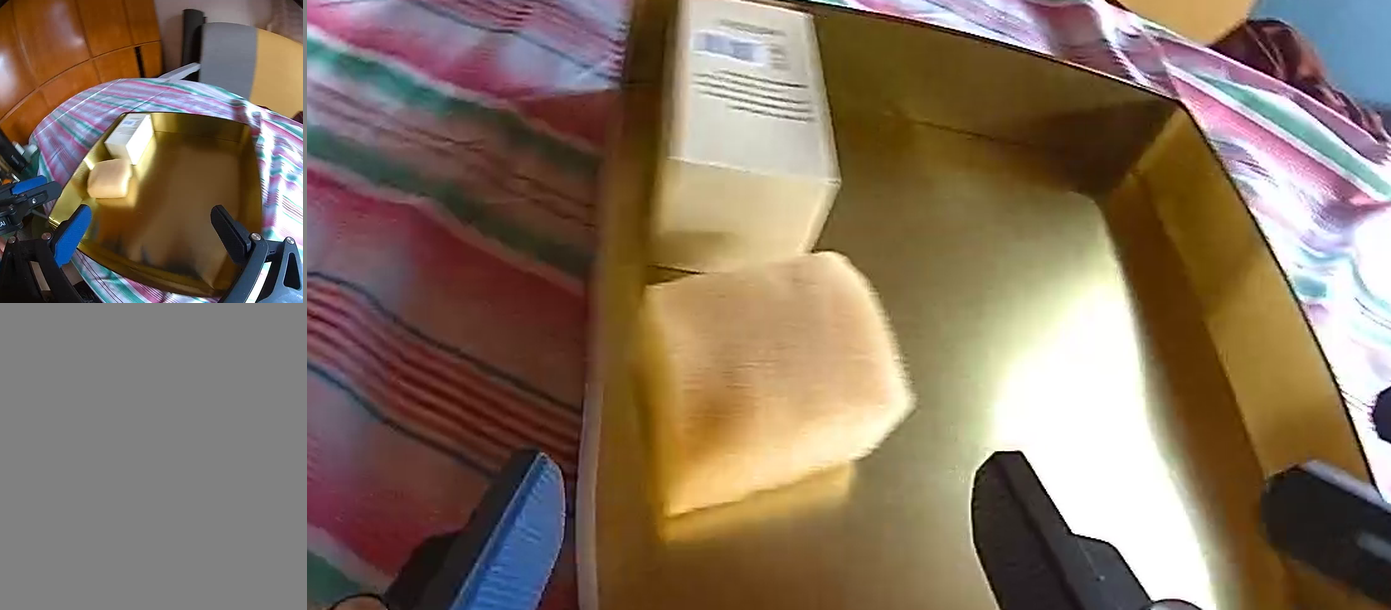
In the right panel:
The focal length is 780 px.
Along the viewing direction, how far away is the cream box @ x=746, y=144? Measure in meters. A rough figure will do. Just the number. 0.23
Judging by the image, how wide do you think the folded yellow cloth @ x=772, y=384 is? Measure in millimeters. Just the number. 72
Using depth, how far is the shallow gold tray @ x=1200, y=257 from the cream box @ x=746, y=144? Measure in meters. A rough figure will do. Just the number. 0.23
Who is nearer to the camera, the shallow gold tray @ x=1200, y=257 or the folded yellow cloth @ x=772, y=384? folded yellow cloth
